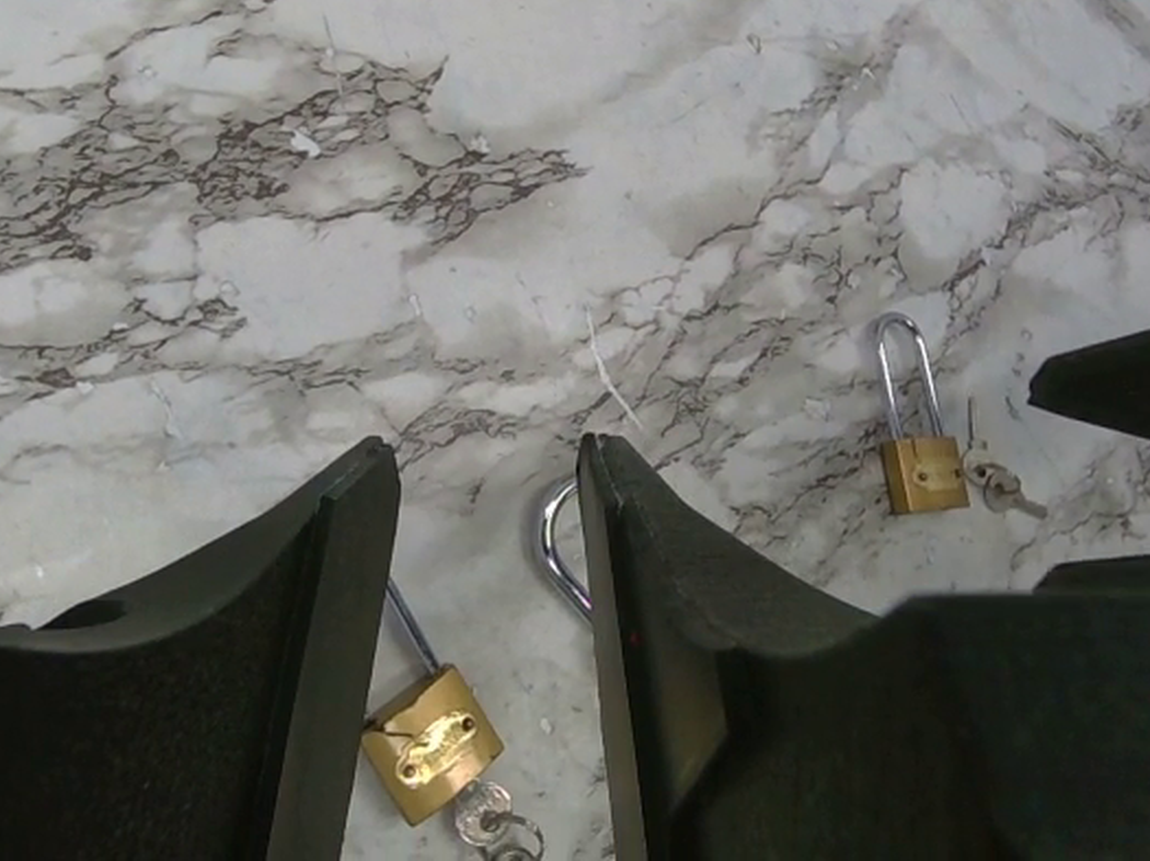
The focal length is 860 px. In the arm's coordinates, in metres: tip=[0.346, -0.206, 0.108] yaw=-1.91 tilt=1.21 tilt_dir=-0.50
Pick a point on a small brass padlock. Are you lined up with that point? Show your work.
Small brass padlock: pixel (430, 739)
Going straight down, the gripper lands at: (367, 514)
Error right in the picture: about 0.017 m
Error up in the picture: about -0.057 m
Picture right, in the arm's axes = (cos(yaw), sin(yaw)) = (cos(-1.91), sin(-1.91)) = (-0.333, -0.943)
Picture up, in the arm's axes = (-sin(yaw), cos(yaw)) = (0.943, -0.333)
Move = error right * picture right + error up * picture up = 0.017 * (-0.333, -0.943) + (-0.057) * (0.943, -0.333) = (-0.059, 0.003) m
Goal = tip + move = (0.346, -0.206) + (-0.059, 0.003) = (0.287, -0.203) m
Distance to move = sqrt((-0.059)^2 + 0.003^2) = 0.059 m
Lined up (within 0.02 m)? 0.059 >= 0.02, so no
